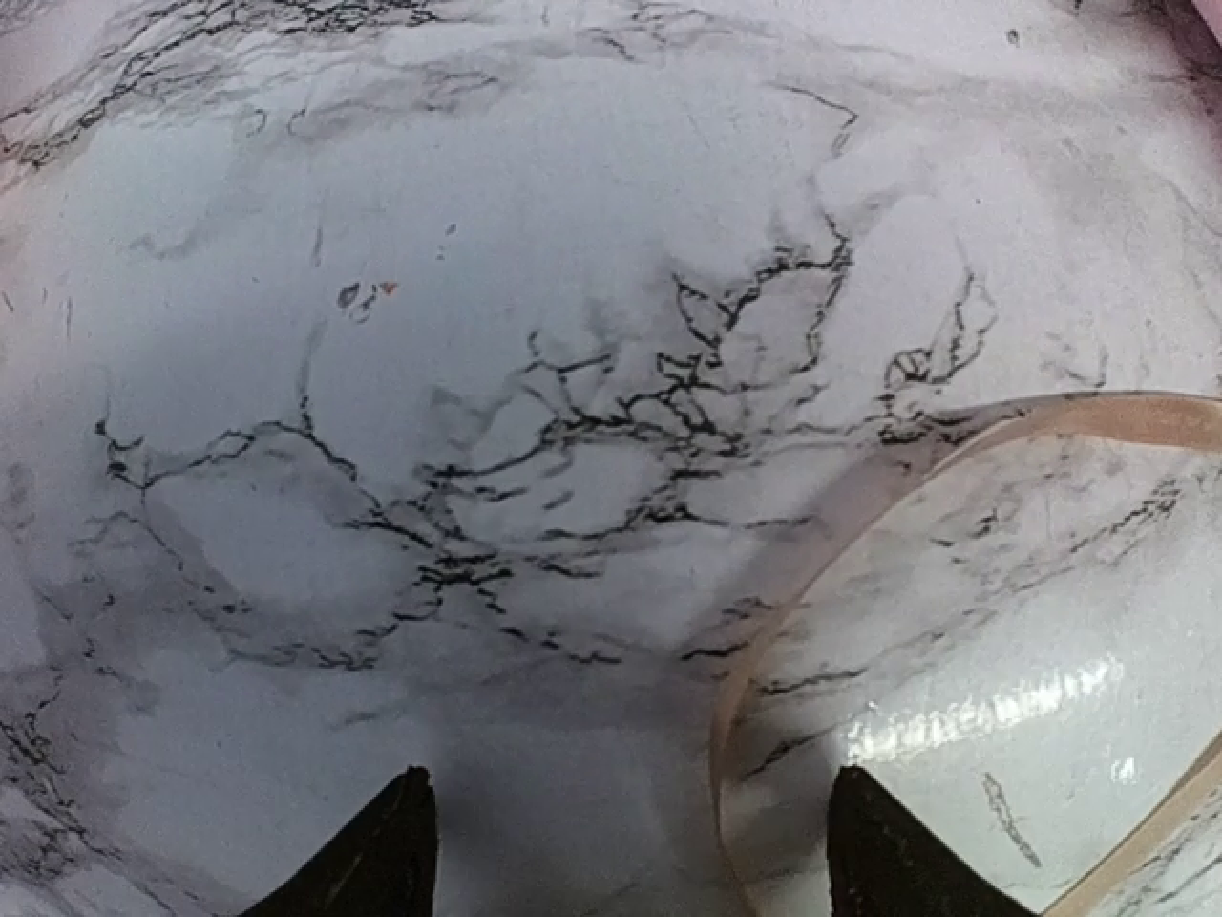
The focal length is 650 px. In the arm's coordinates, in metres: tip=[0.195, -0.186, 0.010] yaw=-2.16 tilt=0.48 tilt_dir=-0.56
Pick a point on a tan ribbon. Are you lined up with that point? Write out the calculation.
Tan ribbon: pixel (1117, 415)
Going straight down, the gripper lands at: (629, 799)
Gap right in the picture ≈ 0.092 m
Gap up in the picture ≈ 0.062 m
Picture right, in the arm's axes = (cos(yaw), sin(yaw)) = (cos(-2.16), sin(-2.16)) = (-0.556, -0.831)
Picture up, in the arm's axes = (-sin(yaw), cos(yaw)) = (0.831, -0.556)
Move = gap right × picture right + gap up × picture up = 0.092 × (-0.556, -0.831) + 0.062 × (0.831, -0.556) = (0.000, -0.111) m
New position = tip + move = (0.195, -0.186) + (0.000, -0.111) = (0.195, -0.297) m
Length of the move = √(0.000² + (-0.111)²) = 0.111 m
Lined up (within 0.02 m)? 0.111 ≥ 0.02, so no
